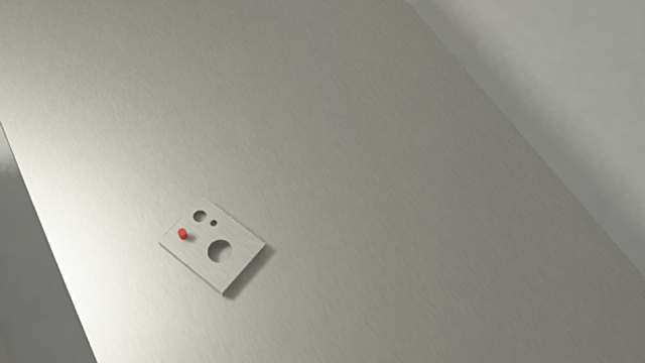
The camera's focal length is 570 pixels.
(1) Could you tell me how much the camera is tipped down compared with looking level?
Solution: 63 deg.
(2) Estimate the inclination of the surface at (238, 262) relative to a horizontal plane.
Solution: 0 deg.
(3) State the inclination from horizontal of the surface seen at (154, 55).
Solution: 0 deg.
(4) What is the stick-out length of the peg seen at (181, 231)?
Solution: 0.016 m.
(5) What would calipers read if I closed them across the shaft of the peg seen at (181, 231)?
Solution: 0.012 m.
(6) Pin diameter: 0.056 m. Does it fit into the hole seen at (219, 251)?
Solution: No.
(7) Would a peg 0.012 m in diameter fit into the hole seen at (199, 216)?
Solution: Yes.
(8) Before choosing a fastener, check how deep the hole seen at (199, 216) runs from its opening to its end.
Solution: 0.013 m.
